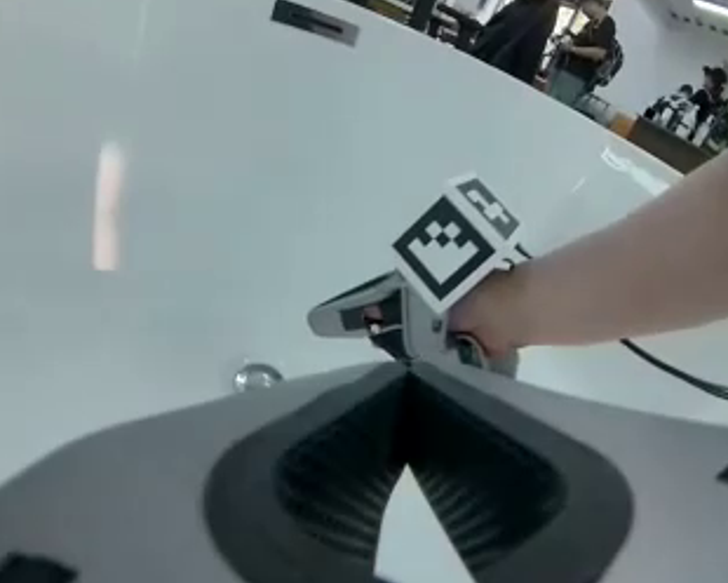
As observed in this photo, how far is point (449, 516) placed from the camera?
104mm

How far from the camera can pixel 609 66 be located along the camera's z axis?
185.2cm

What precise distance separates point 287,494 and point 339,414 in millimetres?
22

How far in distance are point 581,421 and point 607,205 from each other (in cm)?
62.9

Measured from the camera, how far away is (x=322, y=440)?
0.079m

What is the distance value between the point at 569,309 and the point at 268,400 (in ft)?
0.745

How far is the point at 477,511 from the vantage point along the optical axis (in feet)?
0.291

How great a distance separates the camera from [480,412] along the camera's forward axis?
8.5 centimetres

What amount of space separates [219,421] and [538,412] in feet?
0.245

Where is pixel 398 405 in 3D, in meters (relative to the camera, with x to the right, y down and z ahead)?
(0.010, 0.034, 0.108)

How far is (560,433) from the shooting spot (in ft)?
0.242

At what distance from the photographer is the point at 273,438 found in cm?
7.7

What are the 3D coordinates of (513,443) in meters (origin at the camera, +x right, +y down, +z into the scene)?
(0.031, 0.034, 0.074)

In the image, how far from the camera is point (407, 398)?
11.0 centimetres

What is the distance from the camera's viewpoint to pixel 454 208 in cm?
25.6

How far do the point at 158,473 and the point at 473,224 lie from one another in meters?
0.239

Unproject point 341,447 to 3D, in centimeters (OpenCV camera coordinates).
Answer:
(-0.6, 3.8, 8.7)
